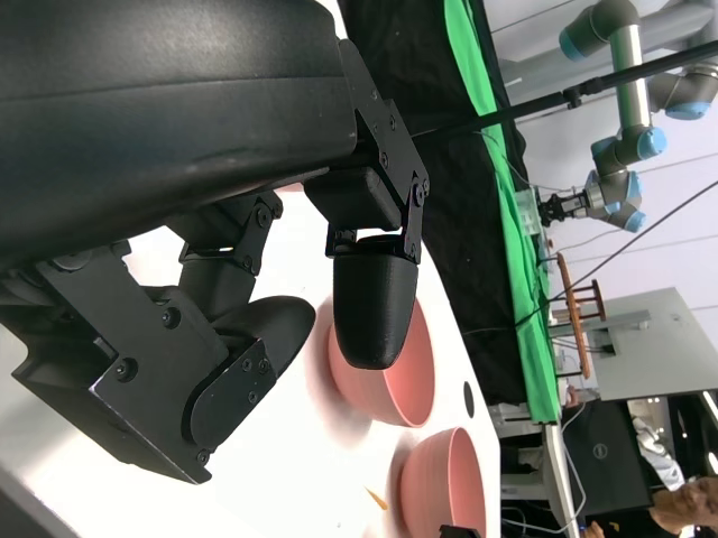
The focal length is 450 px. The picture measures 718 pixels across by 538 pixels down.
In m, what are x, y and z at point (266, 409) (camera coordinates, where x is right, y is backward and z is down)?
(-0.058, -0.263, 0.083)

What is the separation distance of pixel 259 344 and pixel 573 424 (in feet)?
5.256

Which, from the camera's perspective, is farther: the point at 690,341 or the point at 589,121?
the point at 589,121

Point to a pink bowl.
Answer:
(393, 376)

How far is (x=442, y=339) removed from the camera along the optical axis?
657 millimetres

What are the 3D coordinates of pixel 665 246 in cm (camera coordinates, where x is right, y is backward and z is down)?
(146.4, -214.6, -11.2)

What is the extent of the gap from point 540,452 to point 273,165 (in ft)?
5.198

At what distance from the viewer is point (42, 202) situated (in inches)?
1.99

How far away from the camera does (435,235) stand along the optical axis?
1.017m

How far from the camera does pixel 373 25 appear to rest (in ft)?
2.875

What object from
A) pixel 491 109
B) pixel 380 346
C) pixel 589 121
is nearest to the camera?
pixel 380 346

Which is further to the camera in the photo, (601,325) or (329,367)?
(601,325)

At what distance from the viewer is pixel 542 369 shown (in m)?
1.097

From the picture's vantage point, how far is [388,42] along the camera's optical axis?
2.898ft

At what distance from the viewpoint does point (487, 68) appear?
3.769 feet

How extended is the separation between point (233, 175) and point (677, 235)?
8.358 ft

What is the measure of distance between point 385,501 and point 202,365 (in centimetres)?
33.9

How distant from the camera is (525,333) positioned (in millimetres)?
1067
